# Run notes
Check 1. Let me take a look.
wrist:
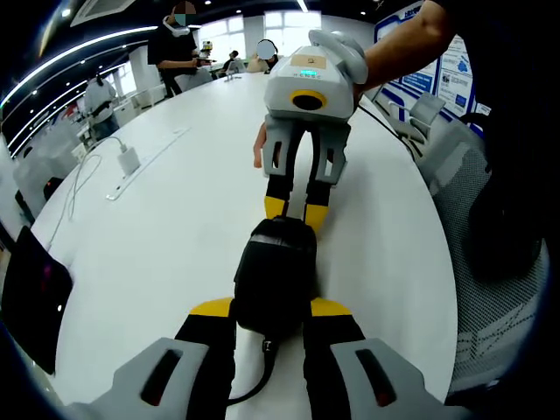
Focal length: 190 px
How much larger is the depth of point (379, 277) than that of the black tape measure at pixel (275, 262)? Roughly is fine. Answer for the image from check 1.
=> ~79 millimeters.
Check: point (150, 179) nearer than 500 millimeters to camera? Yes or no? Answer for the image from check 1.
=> Yes.
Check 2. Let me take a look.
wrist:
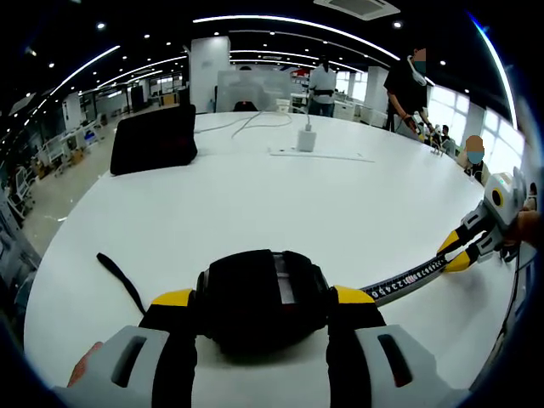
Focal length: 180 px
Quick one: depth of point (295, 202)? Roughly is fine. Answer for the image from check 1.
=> ~251 millimeters.
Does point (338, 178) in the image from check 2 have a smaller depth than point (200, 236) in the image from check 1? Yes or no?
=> No.
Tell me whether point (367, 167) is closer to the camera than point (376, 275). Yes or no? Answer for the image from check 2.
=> No.
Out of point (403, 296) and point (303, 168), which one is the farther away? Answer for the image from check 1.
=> Point (303, 168).
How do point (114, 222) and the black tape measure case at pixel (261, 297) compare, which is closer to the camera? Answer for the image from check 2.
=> The black tape measure case at pixel (261, 297).
